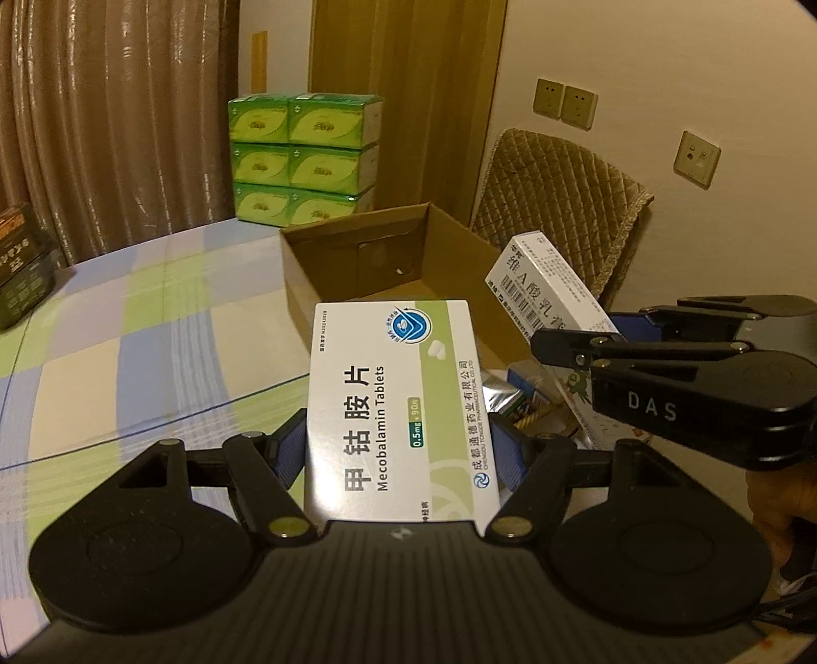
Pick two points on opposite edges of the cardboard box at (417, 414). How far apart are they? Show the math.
True span ≈ 6.6 cm
Edges: (307, 410), (486, 417)
Apparent span = √((486 − 307)² + (417 − 410)²) = 179 px
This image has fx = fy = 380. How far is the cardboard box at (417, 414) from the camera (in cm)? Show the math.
Depth = focal length × true span ÷ apparent span = 380 × 6.6 ÷ 179 = 14.0 cm
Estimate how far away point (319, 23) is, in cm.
52.9
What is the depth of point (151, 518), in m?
0.053
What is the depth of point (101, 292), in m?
0.482
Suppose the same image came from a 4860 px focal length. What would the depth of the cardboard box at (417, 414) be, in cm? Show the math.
Depth = focal length × true span ÷ apparent span = 4860 × 6.6 ÷ 179 = 179.2 cm
